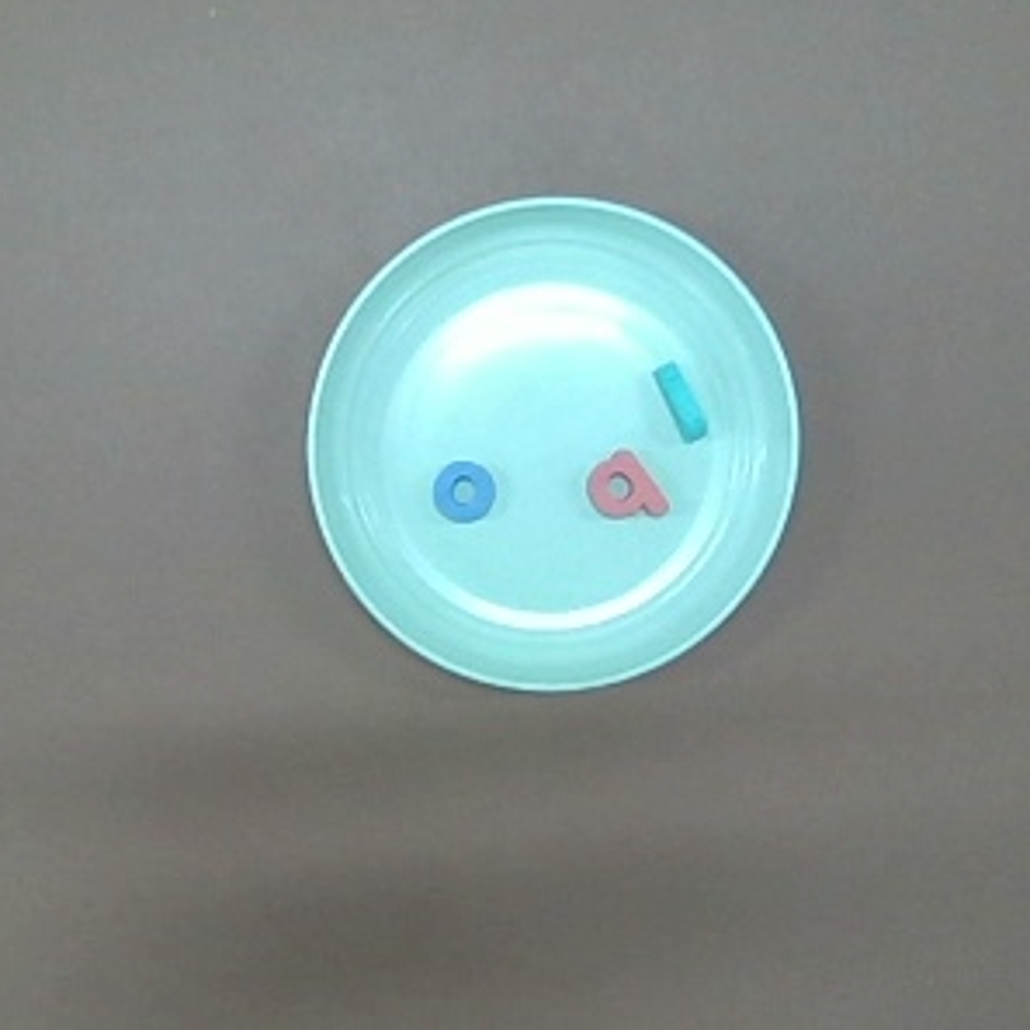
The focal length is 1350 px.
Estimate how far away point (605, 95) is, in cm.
54.1
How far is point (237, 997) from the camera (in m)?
0.61
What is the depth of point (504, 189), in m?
0.55
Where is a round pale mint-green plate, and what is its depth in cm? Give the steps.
Location: (508, 348)
Opposite edges: (310, 443), (799, 443)
Apparent size = 799 - 310 = 489 px
Actual size ≈ 19.7 cm
Depth = focal length · actual size / apparent size = 1350 · 19.7 / 489 = 54.4 cm
